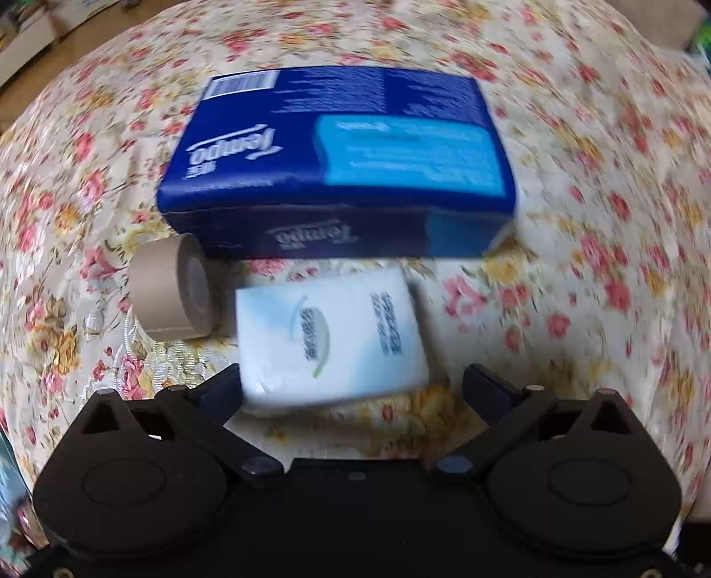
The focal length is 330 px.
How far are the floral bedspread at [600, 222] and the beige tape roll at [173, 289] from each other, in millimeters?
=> about 255 mm
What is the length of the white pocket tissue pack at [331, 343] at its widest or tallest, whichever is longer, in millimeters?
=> about 70 mm
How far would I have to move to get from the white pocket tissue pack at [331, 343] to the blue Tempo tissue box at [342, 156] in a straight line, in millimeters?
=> about 71 mm
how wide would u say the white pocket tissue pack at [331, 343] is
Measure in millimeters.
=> about 49 mm
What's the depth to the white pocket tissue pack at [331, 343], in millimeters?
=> about 121 mm
